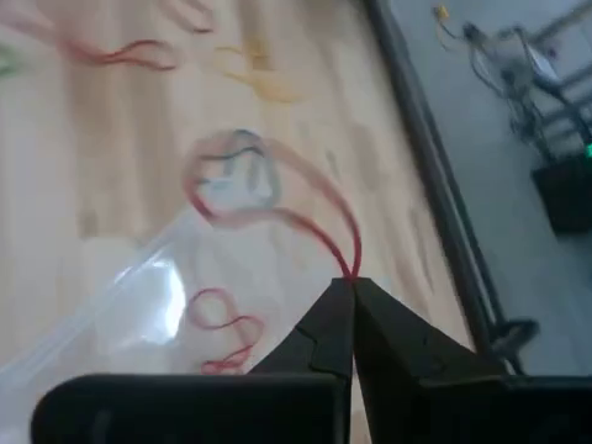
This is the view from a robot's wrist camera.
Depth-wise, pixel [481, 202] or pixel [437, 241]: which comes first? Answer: Pixel [437, 241]
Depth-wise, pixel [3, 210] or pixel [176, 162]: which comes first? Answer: Pixel [3, 210]
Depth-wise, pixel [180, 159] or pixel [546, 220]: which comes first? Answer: Pixel [180, 159]
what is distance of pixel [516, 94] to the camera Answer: 2.893 metres
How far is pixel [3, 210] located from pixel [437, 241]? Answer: 0.446 metres
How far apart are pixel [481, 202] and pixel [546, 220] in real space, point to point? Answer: 0.683 metres
